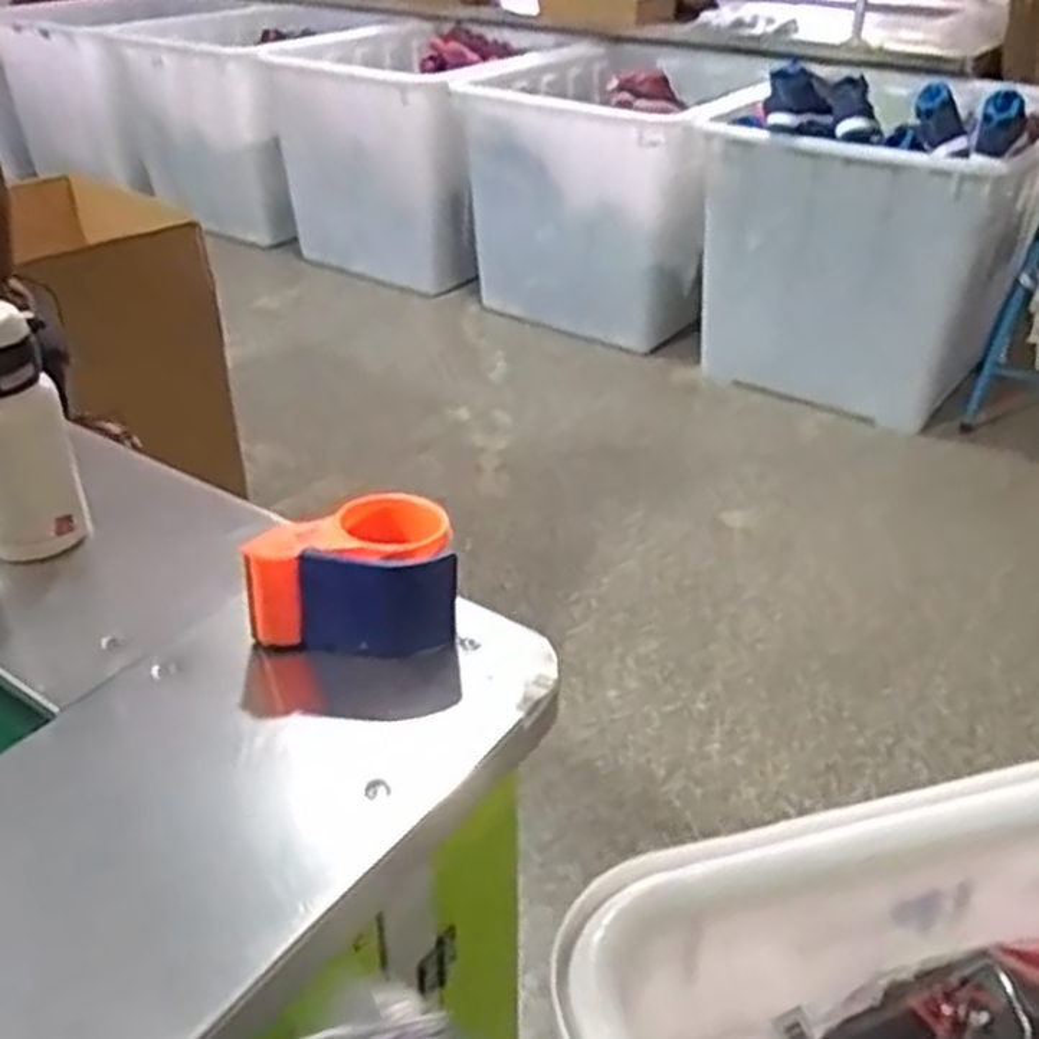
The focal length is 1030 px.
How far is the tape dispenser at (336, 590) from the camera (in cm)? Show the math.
Endpoints: (243, 574), (457, 575)
Actual size ~ 15.3 cm
Apparent size = sqrt((457 - 243)**2 + (575 - 574)**2) = 214 px
Distance from the camera = focal length * actual size / apparent size = 1030 * 15.3 / 214 = 73.6 cm
